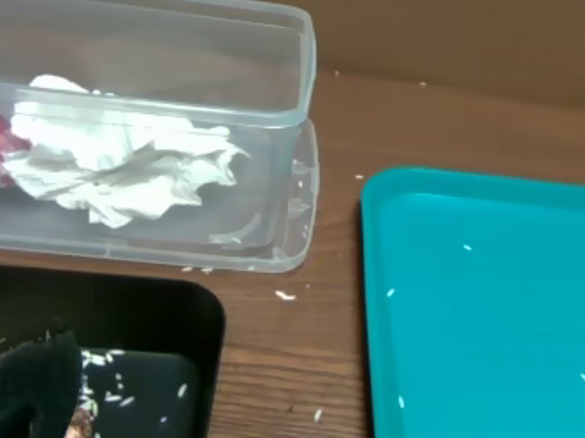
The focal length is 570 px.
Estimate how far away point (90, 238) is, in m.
0.33
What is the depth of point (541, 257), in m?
0.39
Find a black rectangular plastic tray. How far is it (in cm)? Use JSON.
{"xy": [148, 317], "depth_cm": 26.8}
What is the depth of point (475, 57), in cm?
62.1
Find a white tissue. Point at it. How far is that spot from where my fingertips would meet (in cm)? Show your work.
Where the fingertips would meet: pixel (349, 352), depth ≈ 9.5 cm
White tissue: pixel (120, 164), depth ≈ 32.0 cm
Ahead = object depth - fingertip depth = 32.0 - 9.5 = 22.5 cm
Right of the fingertips ≈ -13.1 cm
Down from the fingertips ≈ -2.6 cm
Total distance = √(ahead² + right² + down²) = √(22.5² + (-13.1)² + (-2.6)²) = 26.2 cm
